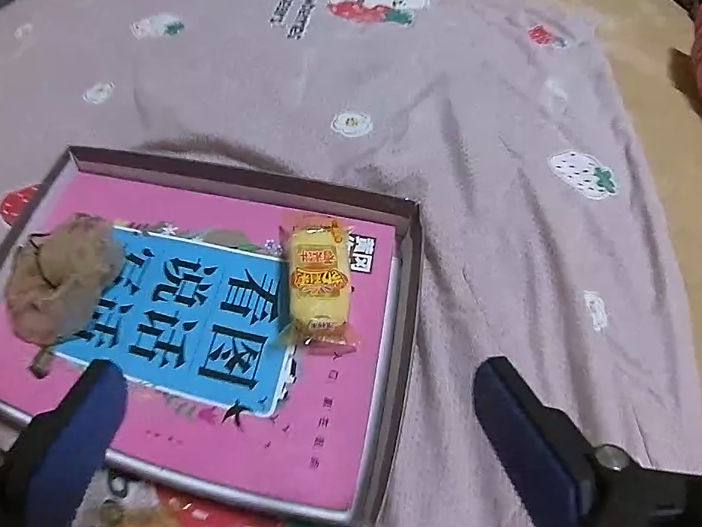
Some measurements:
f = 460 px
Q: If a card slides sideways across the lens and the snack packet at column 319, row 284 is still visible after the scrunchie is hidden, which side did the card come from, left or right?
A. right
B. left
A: B
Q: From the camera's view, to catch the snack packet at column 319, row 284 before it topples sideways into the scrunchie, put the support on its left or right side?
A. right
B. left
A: B
